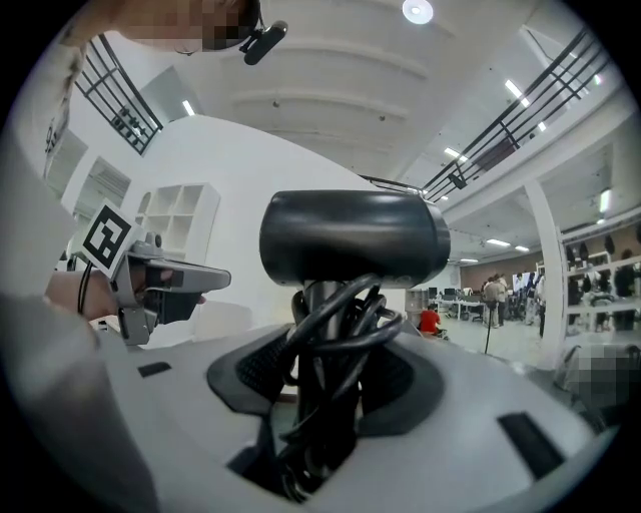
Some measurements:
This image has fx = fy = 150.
### Does the point at column 398, row 143 fall at a range of less than 6.6 feet from the camera? (Y/N)
N

### The point at column 379, row 167 or the point at column 247, row 197: which one is farther away from the camera?
point at column 379, row 167

### The point at column 392, row 147 or the point at column 220, row 315: which one is nearer the camera?
point at column 220, row 315

### Depth reading at the point at column 393, row 126, in feet? Leave out the unit.
11.3

### Give me the direct distance from the point at column 398, row 143 to the point at column 247, row 197. (in feet) Leave out the unit.
16.3

### Could you check if the point at column 272, row 342 is closer to the camera than 0.1 feet? (Y/N)
N

